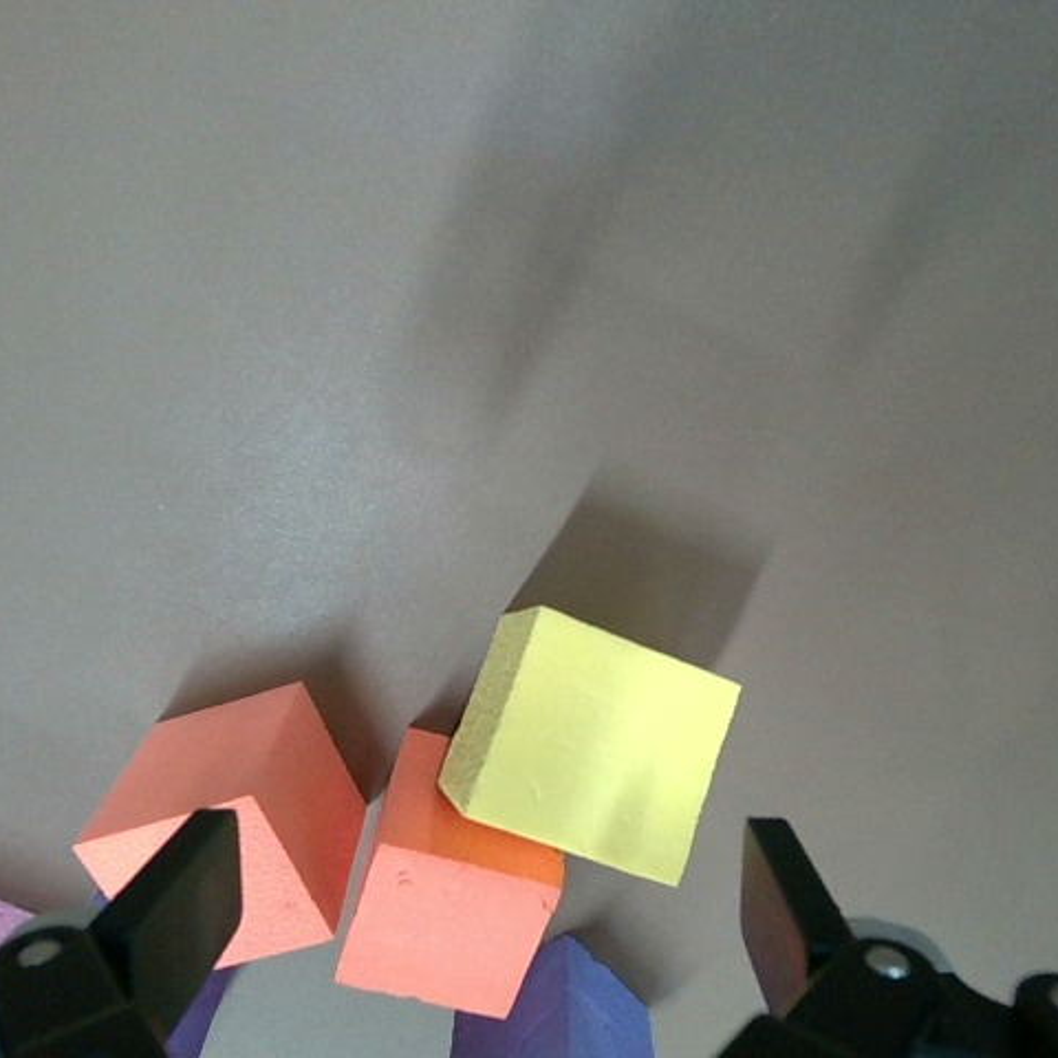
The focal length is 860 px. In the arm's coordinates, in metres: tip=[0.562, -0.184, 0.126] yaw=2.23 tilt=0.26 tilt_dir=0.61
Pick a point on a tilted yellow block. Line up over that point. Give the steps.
Tilted yellow block: at (596, 748)
Spot straight below the gripper: (511, 671)
Offset right in the picture ≈ 0.023 m
Offset up in the picture ≈ -0.021 m
Picture right, in the arm's axes = (cos(yaw), sin(yaw)) = (cos(2.23), sin(2.23)) = (-0.612, 0.790)
Picture up, in the arm's axes = (-sin(yaw), cos(yaw)) = (-0.790, -0.612)
Move = offset right * picture right + offset up * picture up = 0.023 * (-0.612, 0.790) + (-0.021) * (-0.790, -0.612) = (0.003, 0.031) m
New position = tip + move = (0.562, -0.184) + (0.003, 0.031) = (0.565, -0.153) m
Length of the move = sqrt(0.003^2 + 0.031^2) = 0.031 m
Lined up before the move (within 0.02 m)? 0.031 >= 0.02, so no
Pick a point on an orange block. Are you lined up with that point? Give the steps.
Orange block: at (452, 904)
Spot straight below the gripper: (511, 671)
Offset right in the picture ≈ -0.022 m
Offset up in the picture ≈ -0.083 m
Picture right, in the arm's axes = (cos(yaw), sin(yaw)) = (cos(2.23), sin(2.23)) = (-0.612, 0.790)
Picture up, in the arm's axes = (-sin(yaw), cos(yaw)) = (-0.790, -0.612)
Move = offset right * picture right + offset up * picture up = -0.022 * (-0.612, 0.790) + (-0.083) * (-0.790, -0.612) = (0.079, 0.033) m
New position = tip + move = (0.562, -0.184) + (0.079, 0.033) = (0.641, -0.151) m
Length of the move = sqrt(0.079^2 + 0.033^2) = 0.086 m
Lined up (within 0.02 m)? 0.086 >= 0.02, so no
